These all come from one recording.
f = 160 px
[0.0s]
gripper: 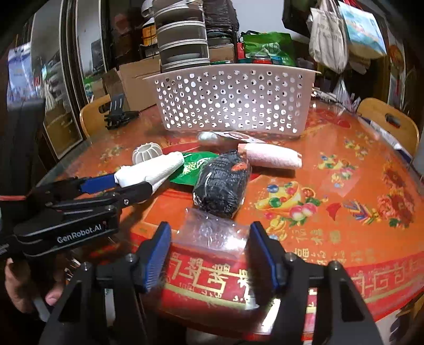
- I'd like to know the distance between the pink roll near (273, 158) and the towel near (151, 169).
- 137 millimetres.
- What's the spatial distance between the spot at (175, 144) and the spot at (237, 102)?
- 128 millimetres.
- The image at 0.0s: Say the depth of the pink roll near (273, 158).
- 175 millimetres.
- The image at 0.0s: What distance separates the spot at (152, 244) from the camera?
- 87 millimetres.
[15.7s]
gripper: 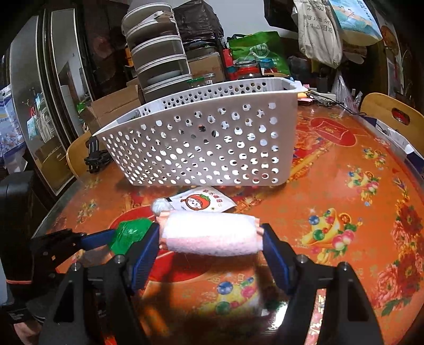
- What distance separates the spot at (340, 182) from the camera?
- 178 millimetres.
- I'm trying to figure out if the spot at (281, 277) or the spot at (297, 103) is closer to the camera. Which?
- The spot at (281, 277).
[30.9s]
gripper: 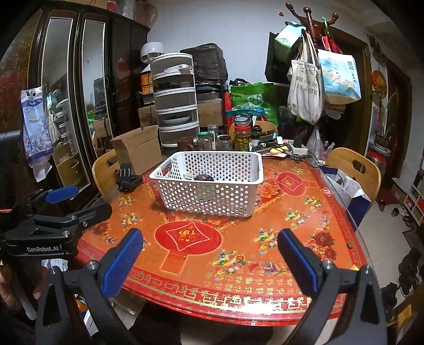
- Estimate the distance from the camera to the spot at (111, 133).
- 1029 millimetres.
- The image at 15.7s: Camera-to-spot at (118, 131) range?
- 185 millimetres.
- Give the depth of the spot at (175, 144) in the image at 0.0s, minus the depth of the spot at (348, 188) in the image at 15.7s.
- 112 millimetres.
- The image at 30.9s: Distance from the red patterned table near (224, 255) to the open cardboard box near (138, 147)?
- 590 millimetres.
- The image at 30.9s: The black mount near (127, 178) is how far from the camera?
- 603 millimetres.
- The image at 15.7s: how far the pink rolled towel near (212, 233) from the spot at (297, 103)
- 134 millimetres.
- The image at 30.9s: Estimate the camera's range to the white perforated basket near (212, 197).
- 411 millimetres.
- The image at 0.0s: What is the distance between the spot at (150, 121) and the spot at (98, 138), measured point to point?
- 178 millimetres.
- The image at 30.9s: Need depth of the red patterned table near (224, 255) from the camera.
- 346 millimetres.
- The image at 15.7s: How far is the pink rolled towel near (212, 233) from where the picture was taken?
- 105 millimetres.
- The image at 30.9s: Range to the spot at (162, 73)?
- 674 millimetres.
